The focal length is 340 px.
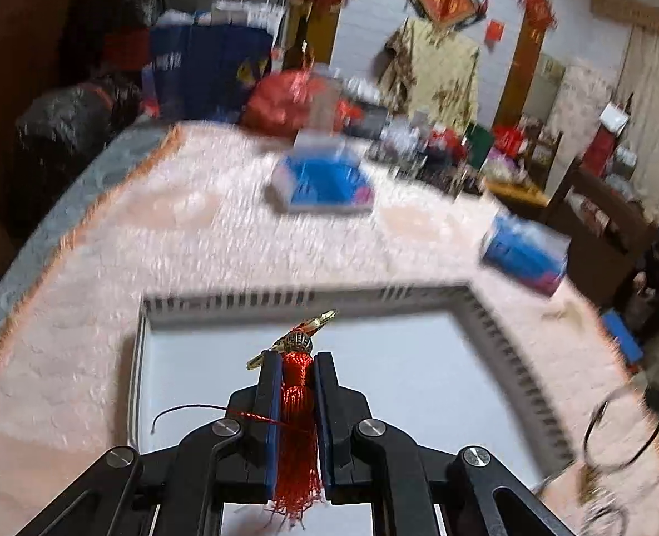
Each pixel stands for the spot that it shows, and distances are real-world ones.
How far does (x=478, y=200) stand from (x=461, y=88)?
2.554 metres

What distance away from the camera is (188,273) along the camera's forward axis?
330mm

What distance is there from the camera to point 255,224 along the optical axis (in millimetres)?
423

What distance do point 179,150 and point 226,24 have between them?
32.3 cm

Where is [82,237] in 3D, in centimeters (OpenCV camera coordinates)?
(-29.3, -3.9, 33.1)

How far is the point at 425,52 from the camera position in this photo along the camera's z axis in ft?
7.723

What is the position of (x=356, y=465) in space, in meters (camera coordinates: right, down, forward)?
(0.007, 0.045, 0.070)

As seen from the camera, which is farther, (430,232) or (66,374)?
(430,232)

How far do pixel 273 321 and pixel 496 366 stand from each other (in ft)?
0.741

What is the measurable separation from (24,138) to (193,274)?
56.1 centimetres

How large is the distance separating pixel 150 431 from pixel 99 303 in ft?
0.472

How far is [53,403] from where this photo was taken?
183mm

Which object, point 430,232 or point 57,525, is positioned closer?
point 57,525

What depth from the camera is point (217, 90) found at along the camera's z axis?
0.688 m

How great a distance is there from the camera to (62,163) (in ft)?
1.748

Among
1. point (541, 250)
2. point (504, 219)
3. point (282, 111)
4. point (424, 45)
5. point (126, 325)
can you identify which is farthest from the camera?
point (424, 45)

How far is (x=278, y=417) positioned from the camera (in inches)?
3.21

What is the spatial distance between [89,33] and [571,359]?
153.2 cm

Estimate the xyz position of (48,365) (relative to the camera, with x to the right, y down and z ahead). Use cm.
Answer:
(-23.0, 8.0, 20.4)

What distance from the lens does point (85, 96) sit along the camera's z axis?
61.7 centimetres

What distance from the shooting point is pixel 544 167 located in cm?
286.9

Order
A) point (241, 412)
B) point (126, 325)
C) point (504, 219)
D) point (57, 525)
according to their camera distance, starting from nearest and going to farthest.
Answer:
point (57, 525) → point (241, 412) → point (126, 325) → point (504, 219)

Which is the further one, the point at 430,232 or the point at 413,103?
the point at 413,103
